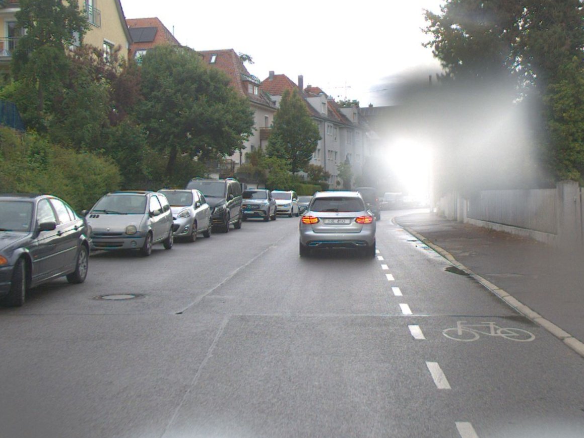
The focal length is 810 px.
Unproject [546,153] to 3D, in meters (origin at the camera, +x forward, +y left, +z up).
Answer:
(20.48, -6.57, 1.59)

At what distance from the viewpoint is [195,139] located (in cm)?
4346

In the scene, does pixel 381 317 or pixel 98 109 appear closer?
pixel 381 317

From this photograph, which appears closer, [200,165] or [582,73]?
[582,73]

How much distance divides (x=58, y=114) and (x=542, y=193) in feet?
78.1

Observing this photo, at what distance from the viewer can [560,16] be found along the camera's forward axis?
22.2m

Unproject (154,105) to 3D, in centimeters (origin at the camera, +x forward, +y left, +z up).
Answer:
(4338, 720, 573)

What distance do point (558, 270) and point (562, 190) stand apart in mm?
3573

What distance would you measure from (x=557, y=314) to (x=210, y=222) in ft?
58.6

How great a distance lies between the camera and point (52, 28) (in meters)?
31.5

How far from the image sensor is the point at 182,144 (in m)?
43.0

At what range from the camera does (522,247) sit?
19.2 metres

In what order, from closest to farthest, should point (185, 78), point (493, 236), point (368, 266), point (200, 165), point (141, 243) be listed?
1. point (368, 266)
2. point (141, 243)
3. point (493, 236)
4. point (185, 78)
5. point (200, 165)

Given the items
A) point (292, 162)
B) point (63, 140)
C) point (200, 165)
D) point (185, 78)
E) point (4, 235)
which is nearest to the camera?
point (4, 235)

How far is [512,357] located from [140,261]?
12.1 meters

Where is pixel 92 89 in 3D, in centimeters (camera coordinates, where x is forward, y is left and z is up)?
(3289, 787, 490)

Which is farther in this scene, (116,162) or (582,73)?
(116,162)

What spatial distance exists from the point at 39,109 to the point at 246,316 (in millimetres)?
24433

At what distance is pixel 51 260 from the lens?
12.3 metres

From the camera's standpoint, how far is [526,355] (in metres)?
7.72

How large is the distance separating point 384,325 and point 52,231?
5.30m

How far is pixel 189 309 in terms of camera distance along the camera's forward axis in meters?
10.9

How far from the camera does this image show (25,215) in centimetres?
1423
